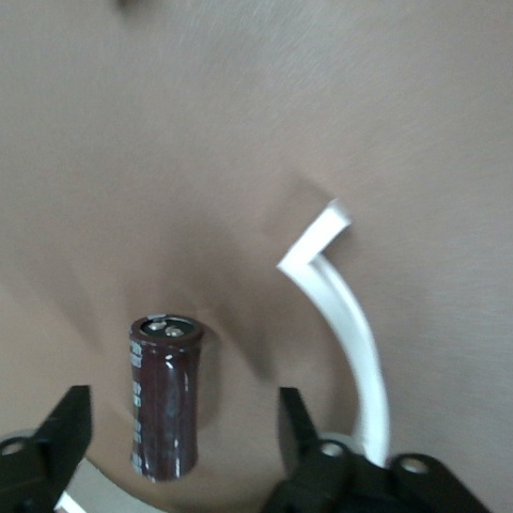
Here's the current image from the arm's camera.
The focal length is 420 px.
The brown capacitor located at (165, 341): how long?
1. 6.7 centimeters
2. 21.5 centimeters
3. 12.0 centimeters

1

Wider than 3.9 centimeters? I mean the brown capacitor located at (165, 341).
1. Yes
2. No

2

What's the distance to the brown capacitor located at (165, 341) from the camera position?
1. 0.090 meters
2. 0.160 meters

2

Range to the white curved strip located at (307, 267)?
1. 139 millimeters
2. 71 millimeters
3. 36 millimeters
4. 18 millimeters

1

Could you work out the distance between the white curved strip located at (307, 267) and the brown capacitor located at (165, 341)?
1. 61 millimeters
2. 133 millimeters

1

